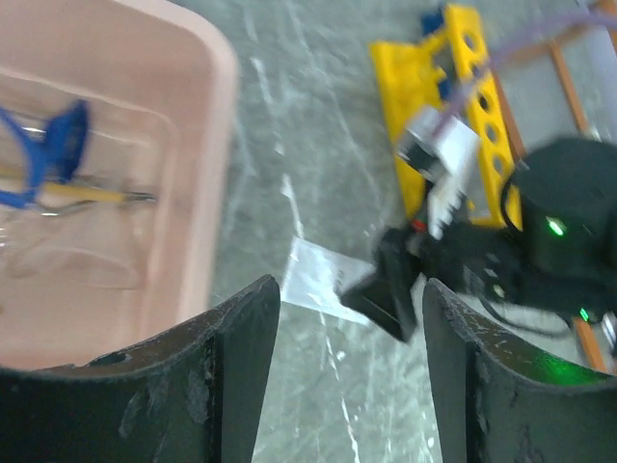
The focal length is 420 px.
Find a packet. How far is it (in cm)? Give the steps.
Pixel: (311, 275)
Endpoints: (323, 312), (341, 254)
Size in the image = √((341 - 323)² + (312 - 254)²) = 61 px
Actual size ≈ 5.8 cm
Depth = focal length × actual size / size in the image = 420 × 5.8 / 61 = 39.9 cm
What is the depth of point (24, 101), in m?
0.272
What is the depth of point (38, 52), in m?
0.234
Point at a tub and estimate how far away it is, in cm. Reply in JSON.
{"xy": [205, 145], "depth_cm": 21.0}
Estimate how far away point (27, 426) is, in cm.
4.3
